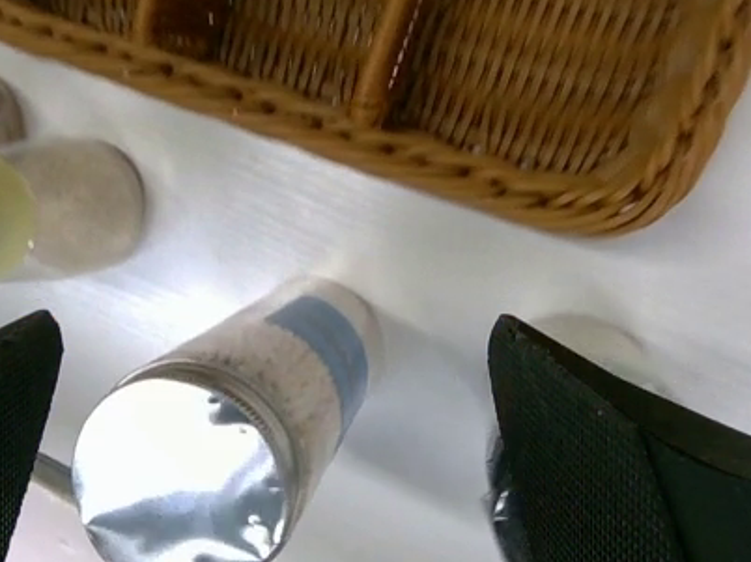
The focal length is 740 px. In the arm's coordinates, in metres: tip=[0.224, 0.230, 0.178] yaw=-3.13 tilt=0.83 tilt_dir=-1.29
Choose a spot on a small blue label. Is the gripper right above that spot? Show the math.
Small blue label: pixel (307, 316)
Where the gripper would land: (398, 251)
Error right in the image ≈ -0.020 m
Error up in the image ≈ -0.016 m
Image right, in the arm's axes = (cos(yaw), sin(yaw)) = (cos(-3.13), sin(-3.13)) = (-1.000, -0.012)
Image up, in the arm's axes = (-sin(yaw), cos(yaw)) = (0.012, -1.000)
Move = error right × image right + error up × image up = -0.020 × (-1.000, -0.012) + (-0.016) × (0.012, -1.000) = (0.020, 0.016) m
Target = tip + move = (0.224, 0.230) + (0.020, 0.016) = (0.244, 0.246) m
Length of the move = √(0.020² + 0.016²) = 0.026 m
Lined up (within 0.02 m)? 0.026 ≥ 0.02, so no
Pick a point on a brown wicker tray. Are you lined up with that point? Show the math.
Brown wicker tray: pixel (497, 8)
Where the gripper would land: (398, 251)
Error right in the image ≈ 0.039 m
Error up in the image ≈ 0.095 m
Image right, in the arm's axes = (cos(yaw), sin(yaw)) = (cos(-3.13), sin(-3.13)) = (-1.000, -0.012)
Image up, in the arm's axes = (-sin(yaw), cos(yaw)) = (0.012, -1.000)
Move = error right × image right + error up × image up = 0.039 × (-1.000, -0.012) + 0.095 × (0.012, -1.000) = (-0.038, -0.095) m
Target = tip + move = (0.224, 0.230) + (-0.038, -0.095) = (0.186, 0.135) m
Length of the move = √((-0.038)² + (-0.095)²) = 0.102 m
Lined up (within 0.02 m)? 0.102 ≥ 0.02, so no
